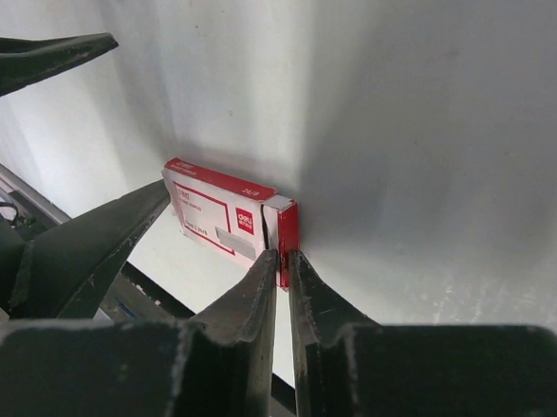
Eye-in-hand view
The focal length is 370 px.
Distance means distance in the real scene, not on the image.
- Any idea how far pixel [113, 124] is from pixel [77, 275]?
- Pixel [113, 124] and pixel [77, 275] are 10.5cm apart.
- Kindly provide the distance between pixel [205, 201] and pixel [465, 146].
- The real-world distance between pixel [205, 201] and pixel [465, 146] is approximately 10.8cm.
- quick check: pixel [83, 45] or pixel [84, 3] closer to cam?
- In the comparison between pixel [83, 45] and pixel [84, 3], the closer to the camera is pixel [83, 45].
- checking depth order, pixel [222, 109] or pixel [465, 146] nearer the camera?
- From the camera's viewpoint, the closer of pixel [222, 109] and pixel [465, 146] is pixel [465, 146].
- Check which of pixel [113, 124] and pixel [77, 275] is farther from the camera.
- Out of pixel [113, 124] and pixel [77, 275], the one further from the camera is pixel [113, 124].
- Report the depth value at pixel [205, 201].
- From where the picture was taken, pixel [205, 201] is about 16.4cm away.
- Between pixel [84, 3] and pixel [83, 45], how far is it?
- distance from pixel [83, 45] to pixel [84, 3] is roughly 6.7cm
